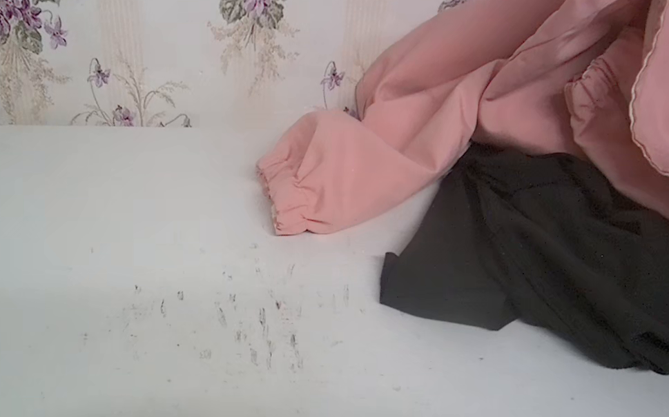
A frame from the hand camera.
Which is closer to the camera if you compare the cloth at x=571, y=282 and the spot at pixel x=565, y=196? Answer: The cloth at x=571, y=282.
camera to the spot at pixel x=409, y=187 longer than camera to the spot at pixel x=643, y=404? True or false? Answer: True.
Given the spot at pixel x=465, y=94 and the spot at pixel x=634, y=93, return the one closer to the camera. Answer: The spot at pixel x=634, y=93.
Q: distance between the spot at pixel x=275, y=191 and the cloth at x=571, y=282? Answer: ~19.6 centimetres.
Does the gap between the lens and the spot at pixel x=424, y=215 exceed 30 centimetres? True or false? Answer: True.
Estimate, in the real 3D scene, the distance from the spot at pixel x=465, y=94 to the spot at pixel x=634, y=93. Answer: ~10.7 centimetres.
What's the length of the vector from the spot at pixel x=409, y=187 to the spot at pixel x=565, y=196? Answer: ~10.2 centimetres.
